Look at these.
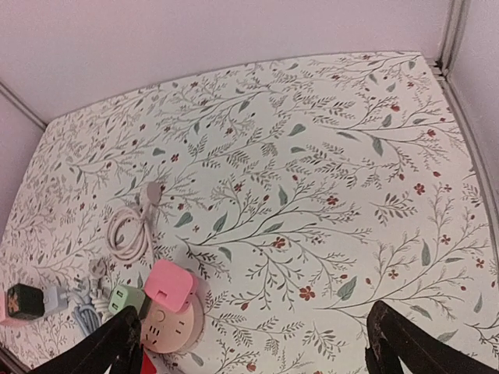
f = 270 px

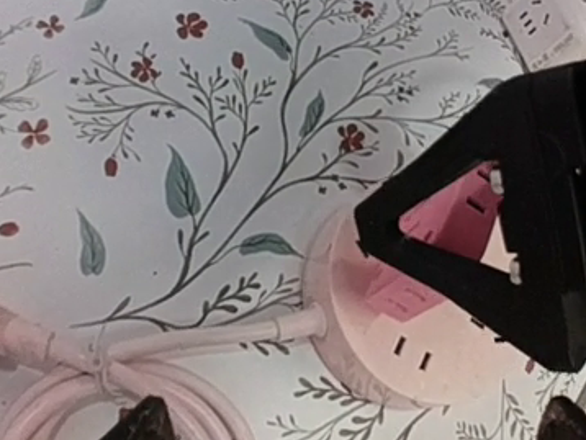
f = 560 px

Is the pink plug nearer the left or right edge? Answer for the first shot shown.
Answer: left
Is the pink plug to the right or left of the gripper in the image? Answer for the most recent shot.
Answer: right
